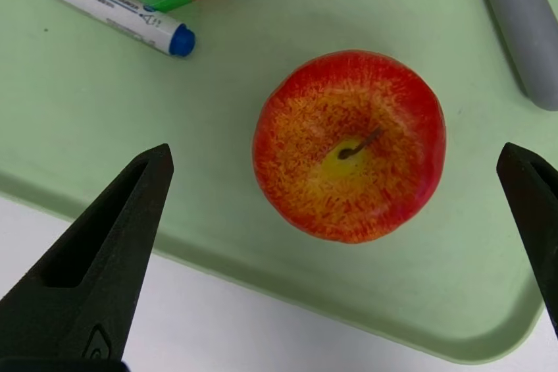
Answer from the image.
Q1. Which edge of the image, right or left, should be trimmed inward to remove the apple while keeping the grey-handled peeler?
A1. left

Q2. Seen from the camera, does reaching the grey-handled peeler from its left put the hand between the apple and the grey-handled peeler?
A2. yes

